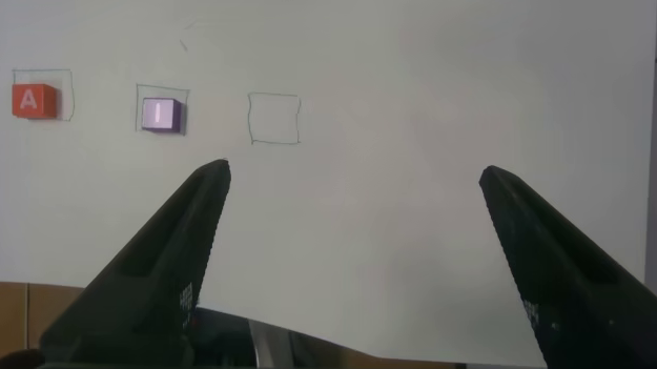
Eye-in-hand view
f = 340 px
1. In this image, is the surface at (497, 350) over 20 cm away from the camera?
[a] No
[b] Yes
[b]
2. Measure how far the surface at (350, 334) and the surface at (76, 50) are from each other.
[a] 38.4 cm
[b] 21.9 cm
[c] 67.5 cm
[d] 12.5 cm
[a]
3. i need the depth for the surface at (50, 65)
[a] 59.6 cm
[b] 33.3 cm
[b]
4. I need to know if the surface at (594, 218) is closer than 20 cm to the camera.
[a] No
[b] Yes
[a]
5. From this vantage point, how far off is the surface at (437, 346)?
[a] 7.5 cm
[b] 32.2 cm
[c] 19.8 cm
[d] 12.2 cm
[b]
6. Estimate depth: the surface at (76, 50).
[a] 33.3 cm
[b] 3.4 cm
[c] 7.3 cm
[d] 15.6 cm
[a]
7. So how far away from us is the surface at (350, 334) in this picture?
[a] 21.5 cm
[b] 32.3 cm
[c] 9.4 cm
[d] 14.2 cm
[b]
